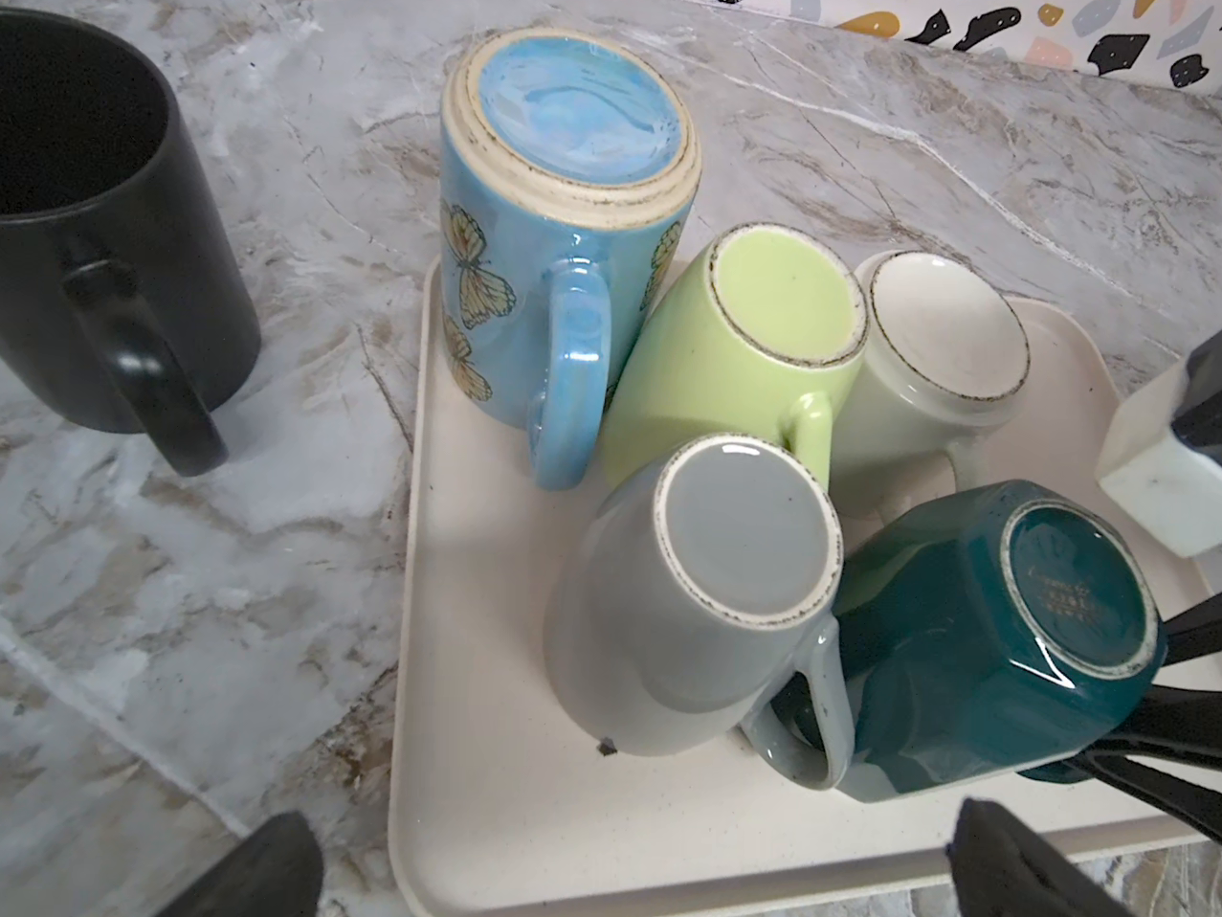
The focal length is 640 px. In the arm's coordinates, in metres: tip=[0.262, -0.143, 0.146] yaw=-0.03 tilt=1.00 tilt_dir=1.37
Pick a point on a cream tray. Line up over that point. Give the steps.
Cream tray: pixel (527, 824)
Spot straight below the gripper: (535, 853)
Offset right in the image ≈ -0.003 m
Offset up in the image ≈ 0.008 m
Image right, in the arm's axes = (cos(yaw), sin(yaw)) = (cos(-0.03), sin(-0.03)) = (1.000, -0.030)
Image up, in the arm's axes = (-sin(yaw), cos(yaw)) = (0.030, 1.000)
Move = offset right × image right + offset up × image up = -0.003 × (1.000, -0.030) + 0.008 × (0.030, 1.000) = (-0.003, 0.008) m
Target = tip + move = (0.262, -0.143) + (-0.003, 0.008) = (0.259, -0.135) m
Distance to move = √((-0.003)² + 0.008²) = 0.009 m
Lined up already (within 0.02 m)? 0.009 < 0.02, so yes
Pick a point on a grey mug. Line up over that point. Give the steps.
Grey mug: pixel (687, 604)
Spot straight below the gripper: (535, 853)
Offset right in the image ≈ 0.021 m
Offset up in the image ≈ 0.047 m
Image right, in the arm's axes = (cos(yaw), sin(yaw)) = (cos(-0.03), sin(-0.03)) = (1.000, -0.030)
Image up, in the arm's axes = (-sin(yaw), cos(yaw)) = (0.030, 1.000)
Move = offset right × image right + offset up × image up = 0.021 × (1.000, -0.030) + 0.047 × (0.030, 1.000) = (0.022, 0.046) m
Target = tip + move = (0.262, -0.143) + (0.022, 0.046) = (0.284, -0.097) m
Distance to move = √(0.022² + 0.046²) = 0.051 m
Lined up already (within 0.02 m)? 0.051 ≥ 0.02, so no
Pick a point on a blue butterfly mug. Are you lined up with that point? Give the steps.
Blue butterfly mug: pixel (558, 277)
Spot straight below the gripper: (535, 853)
Offset right in the image ≈ -0.015 m (as if seen from straight overhead; perspective puts the point's pixel right of the landing spot)
Offset up in the image ≈ 0.141 m
Image right, in the arm's axes = (cos(yaw), sin(yaw)) = (cos(-0.03), sin(-0.03)) = (1.000, -0.030)
Image up, in the arm's axes = (-sin(yaw), cos(yaw)) = (0.030, 1.000)
Move = offset right × image right + offset up × image up = -0.015 × (1.000, -0.030) + 0.141 × (0.030, 1.000) = (-0.011, 0.141) m
Target = tip + move = (0.262, -0.143) + (-0.011, 0.141) = (0.251, -0.002) m
Distance to move = √((-0.011)² + 0.141²) = 0.141 m
Lined up (within 0.02 m)? 0.141 ≥ 0.02, so no
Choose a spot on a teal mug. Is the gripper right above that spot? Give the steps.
Teal mug: pixel (984, 645)
Spot straight below the gripper: (535, 853)
Offset right in the image ≈ 0.101 m
Offset up in the image ≈ 0.043 m
Image right, in the arm's axes = (cos(yaw), sin(yaw)) = (cos(-0.03), sin(-0.03)) = (1.000, -0.030)
Image up, in the arm's axes = (-sin(yaw), cos(yaw)) = (0.030, 1.000)
Move = offset right × image right + offset up × image up = 0.101 × (1.000, -0.030) + 0.043 × (0.030, 1.000) = (0.102, 0.040) m
Target = tip + move = (0.262, -0.143) + (0.102, 0.040) = (0.364, -0.103) m
Distance to move = √(0.102² + 0.040²) = 0.110 m
Lined up (within 0.02 m)? 0.110 ≥ 0.02, so no
